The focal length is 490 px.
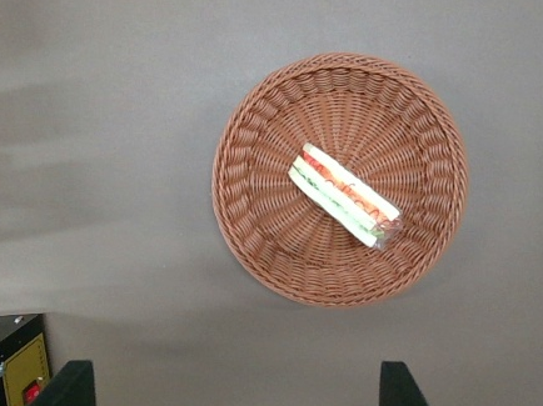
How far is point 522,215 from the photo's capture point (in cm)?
60.7

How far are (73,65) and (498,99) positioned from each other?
523 millimetres

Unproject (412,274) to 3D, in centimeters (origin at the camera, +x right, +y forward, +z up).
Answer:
(16.5, 56.2, -8.4)

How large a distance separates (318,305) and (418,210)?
168mm

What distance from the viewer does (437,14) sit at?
1.913ft

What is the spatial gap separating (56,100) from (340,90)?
0.350 metres

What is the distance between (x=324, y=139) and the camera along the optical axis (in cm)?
59.5

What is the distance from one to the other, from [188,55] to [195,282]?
285mm

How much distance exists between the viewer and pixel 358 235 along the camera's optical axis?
0.512 metres

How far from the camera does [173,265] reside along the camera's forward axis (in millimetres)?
625

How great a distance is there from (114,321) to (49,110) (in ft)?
0.923

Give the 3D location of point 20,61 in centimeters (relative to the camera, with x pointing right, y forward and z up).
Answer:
(-30.8, 60.1, 17.3)

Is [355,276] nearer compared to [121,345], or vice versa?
[355,276]

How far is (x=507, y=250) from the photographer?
2.009 feet

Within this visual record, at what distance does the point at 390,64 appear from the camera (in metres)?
0.540

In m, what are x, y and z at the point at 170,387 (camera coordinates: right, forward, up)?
(-0.134, 0.643, -0.248)

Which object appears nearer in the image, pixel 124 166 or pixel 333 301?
pixel 333 301

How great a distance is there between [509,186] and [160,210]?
1.446 ft

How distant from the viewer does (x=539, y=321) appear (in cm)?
62.2

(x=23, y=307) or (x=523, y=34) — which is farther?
(x=23, y=307)

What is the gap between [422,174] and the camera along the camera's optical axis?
1.921ft
